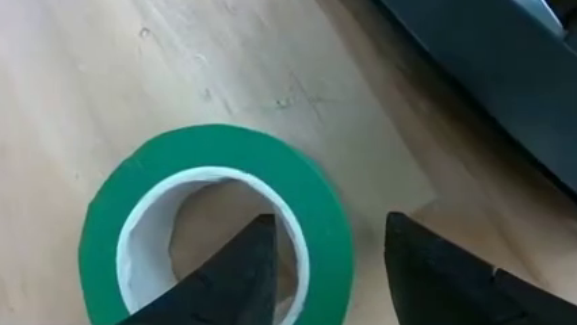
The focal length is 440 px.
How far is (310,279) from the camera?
3.90 inches

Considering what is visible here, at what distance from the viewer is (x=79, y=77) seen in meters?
0.13

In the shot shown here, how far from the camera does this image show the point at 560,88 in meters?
0.09

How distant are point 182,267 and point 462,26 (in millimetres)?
91

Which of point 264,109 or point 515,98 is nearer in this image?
point 515,98

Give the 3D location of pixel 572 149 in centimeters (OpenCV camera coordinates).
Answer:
(5.8, -0.3, 8.8)

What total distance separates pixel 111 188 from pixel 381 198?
0.222 feet

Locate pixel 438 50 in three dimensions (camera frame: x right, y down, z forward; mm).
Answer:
(32, -23, 92)

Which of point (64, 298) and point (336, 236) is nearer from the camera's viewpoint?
point (336, 236)

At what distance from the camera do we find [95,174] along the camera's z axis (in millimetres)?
127

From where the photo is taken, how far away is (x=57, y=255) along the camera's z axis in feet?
0.42

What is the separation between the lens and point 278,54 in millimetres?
121

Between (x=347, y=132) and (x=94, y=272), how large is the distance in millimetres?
72

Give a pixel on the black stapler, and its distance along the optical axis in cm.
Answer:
[545, 83], 8.8 cm

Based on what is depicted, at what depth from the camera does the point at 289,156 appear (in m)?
0.10

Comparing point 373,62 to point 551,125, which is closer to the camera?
point 551,125

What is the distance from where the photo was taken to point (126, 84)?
5.00 inches

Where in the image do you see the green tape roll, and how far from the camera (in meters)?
(117, 226), 0.103 meters

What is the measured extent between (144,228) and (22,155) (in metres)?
0.05
